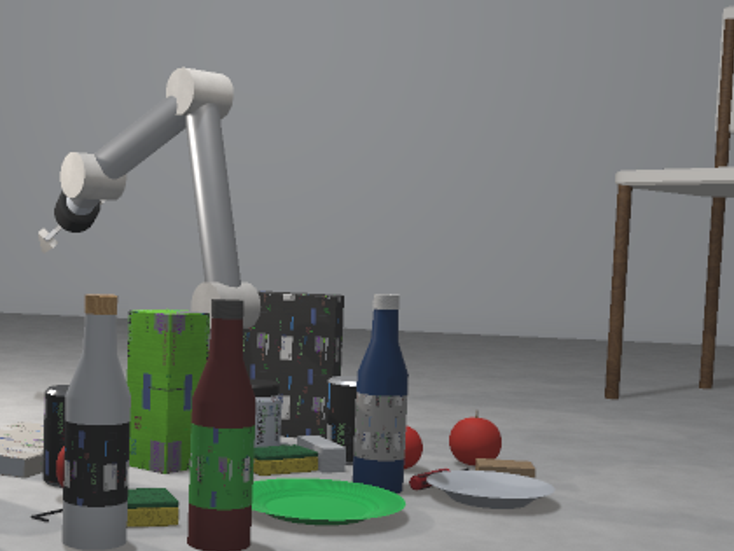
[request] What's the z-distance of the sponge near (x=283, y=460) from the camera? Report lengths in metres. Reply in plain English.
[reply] Looking through the camera, the sponge near (x=283, y=460) is about 1.33 m away.
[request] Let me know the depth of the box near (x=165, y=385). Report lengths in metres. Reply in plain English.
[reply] Looking through the camera, the box near (x=165, y=385) is about 1.29 m away.
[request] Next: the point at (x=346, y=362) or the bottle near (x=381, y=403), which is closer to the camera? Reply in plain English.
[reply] Looking at the point at (x=346, y=362) and the bottle near (x=381, y=403), the camera sits closer to the bottle near (x=381, y=403).
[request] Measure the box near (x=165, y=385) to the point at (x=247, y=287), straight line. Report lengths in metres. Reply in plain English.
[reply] The real-world distance between the box near (x=165, y=385) and the point at (x=247, y=287) is approximately 0.28 m.
